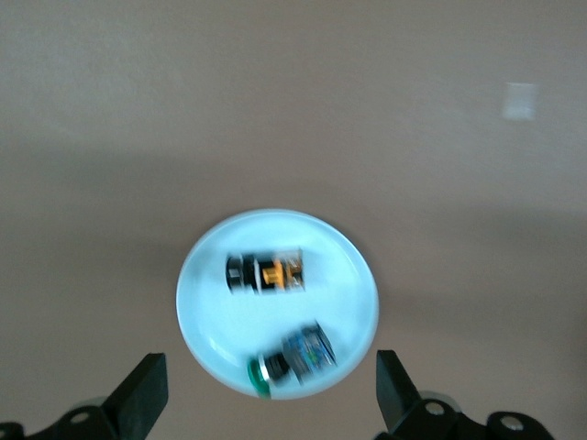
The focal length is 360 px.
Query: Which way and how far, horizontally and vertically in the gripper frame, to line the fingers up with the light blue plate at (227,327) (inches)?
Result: left by 2.3 in; down by 2.2 in
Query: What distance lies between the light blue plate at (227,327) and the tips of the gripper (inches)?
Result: 7.8 in
